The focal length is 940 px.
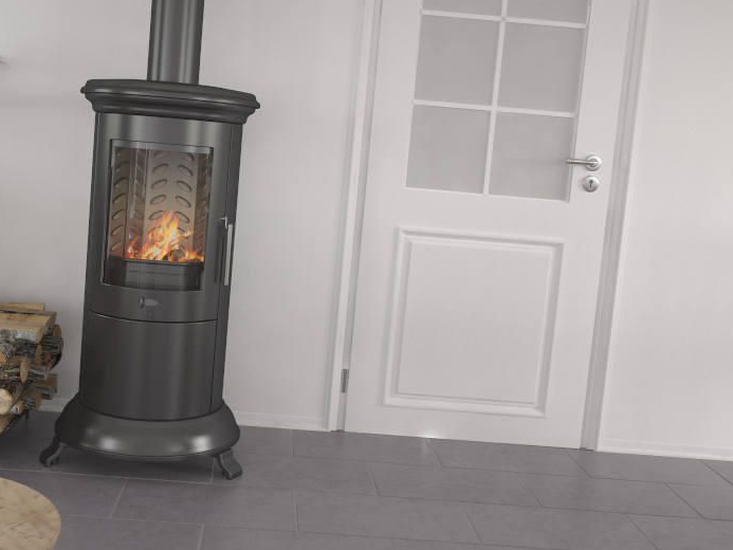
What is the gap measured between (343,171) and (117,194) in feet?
2.98

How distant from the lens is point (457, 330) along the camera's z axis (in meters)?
3.46

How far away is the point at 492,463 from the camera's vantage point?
329cm

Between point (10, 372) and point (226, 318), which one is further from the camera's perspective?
point (226, 318)

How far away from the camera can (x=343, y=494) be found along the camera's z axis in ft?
9.38

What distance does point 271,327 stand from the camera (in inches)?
134

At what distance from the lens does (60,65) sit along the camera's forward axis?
3.19 m

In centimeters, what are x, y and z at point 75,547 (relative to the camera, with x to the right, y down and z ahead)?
(-72, 68, 231)

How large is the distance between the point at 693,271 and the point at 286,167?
1.53 m

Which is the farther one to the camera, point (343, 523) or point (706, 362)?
point (706, 362)

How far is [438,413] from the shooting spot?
3507 millimetres

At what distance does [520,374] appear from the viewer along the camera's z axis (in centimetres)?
351

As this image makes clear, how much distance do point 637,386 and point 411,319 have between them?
873 millimetres

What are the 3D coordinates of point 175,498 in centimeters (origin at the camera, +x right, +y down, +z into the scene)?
(-55, 64, 268)

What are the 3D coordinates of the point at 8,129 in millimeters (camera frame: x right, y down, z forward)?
(-1257, -511, 3204)

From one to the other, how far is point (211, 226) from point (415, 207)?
88 centimetres

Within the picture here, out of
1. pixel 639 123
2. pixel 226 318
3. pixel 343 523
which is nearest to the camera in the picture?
pixel 343 523

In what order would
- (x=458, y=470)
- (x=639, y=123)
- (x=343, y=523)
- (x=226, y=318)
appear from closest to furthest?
(x=343, y=523) < (x=226, y=318) < (x=458, y=470) < (x=639, y=123)

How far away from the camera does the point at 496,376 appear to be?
3.50 m

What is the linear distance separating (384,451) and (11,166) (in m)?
1.65

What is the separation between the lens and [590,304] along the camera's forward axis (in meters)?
3.50

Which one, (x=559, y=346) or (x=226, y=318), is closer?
(x=226, y=318)

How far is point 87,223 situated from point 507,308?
155cm
